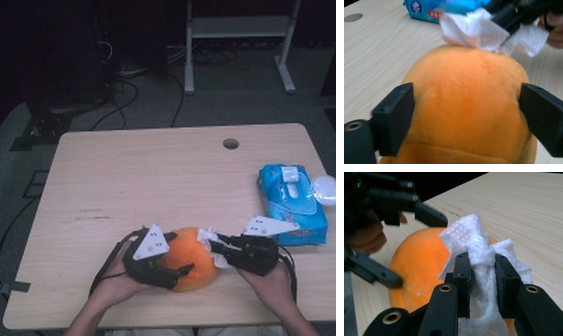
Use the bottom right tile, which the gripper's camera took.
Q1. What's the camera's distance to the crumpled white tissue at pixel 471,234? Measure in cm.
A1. 12.0

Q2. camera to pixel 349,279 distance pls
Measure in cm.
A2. 144.8

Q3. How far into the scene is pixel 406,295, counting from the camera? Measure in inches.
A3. 4.3

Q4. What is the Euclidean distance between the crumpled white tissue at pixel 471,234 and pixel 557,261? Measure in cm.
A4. 15.7

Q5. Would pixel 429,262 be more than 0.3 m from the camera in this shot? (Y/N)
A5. N

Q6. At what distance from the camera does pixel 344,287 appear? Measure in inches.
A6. 54.4

